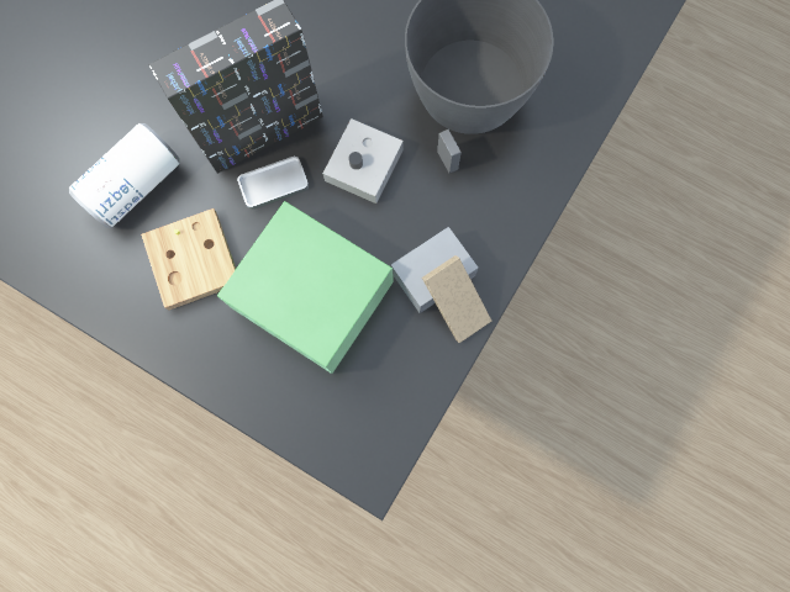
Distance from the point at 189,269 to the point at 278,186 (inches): 6 inches
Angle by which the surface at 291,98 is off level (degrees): 90°
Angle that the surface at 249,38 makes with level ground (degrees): 0°
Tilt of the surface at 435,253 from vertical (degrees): 90°
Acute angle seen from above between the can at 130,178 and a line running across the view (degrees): 47°
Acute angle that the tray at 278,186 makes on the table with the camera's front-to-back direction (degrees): 74°
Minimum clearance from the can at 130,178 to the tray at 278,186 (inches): 3 inches
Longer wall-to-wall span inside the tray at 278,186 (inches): 3 inches
